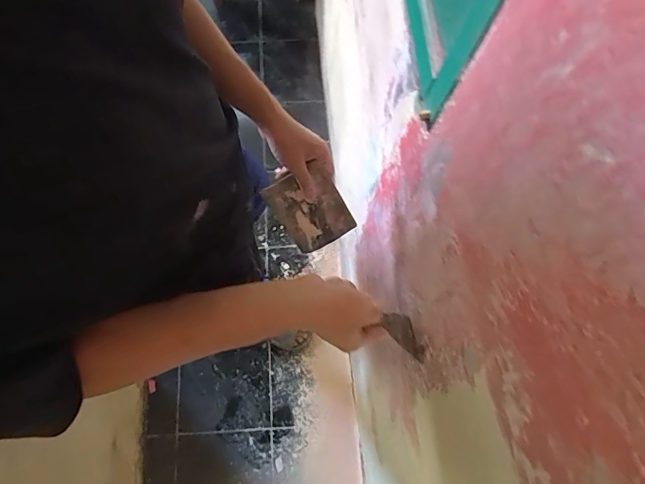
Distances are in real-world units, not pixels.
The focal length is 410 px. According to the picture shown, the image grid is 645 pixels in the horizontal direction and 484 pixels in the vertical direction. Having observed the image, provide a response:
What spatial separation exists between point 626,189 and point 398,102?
17.36 inches

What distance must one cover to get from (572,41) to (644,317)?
6.61 inches

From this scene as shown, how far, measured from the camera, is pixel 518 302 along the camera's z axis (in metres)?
0.34

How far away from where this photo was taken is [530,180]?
1.005 ft

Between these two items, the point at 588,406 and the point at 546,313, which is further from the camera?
the point at 546,313

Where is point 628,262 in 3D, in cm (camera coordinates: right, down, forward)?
(16.5, 1.1, 22.7)

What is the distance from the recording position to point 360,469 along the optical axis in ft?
4.22

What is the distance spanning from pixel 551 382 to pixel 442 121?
0.956 feet

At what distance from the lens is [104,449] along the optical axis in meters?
1.08

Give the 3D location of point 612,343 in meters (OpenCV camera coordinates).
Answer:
(0.167, 0.059, 0.242)

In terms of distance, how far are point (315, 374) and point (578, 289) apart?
120.3cm

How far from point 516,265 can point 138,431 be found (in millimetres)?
1289

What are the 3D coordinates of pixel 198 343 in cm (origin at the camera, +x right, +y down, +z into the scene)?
(-12.1, 9.8, 39.2)

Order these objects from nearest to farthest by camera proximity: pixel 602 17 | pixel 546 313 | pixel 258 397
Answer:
pixel 602 17
pixel 546 313
pixel 258 397

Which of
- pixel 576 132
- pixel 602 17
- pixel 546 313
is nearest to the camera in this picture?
pixel 602 17

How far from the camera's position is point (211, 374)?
135.9 cm

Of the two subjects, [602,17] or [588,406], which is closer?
[602,17]

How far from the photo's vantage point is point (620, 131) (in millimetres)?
226

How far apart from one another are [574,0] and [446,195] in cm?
23.1

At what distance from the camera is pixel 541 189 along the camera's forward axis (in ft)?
0.97

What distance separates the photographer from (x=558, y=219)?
27.9 cm

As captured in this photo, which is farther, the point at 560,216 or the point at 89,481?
the point at 89,481

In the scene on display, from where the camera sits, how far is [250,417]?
133.3 cm
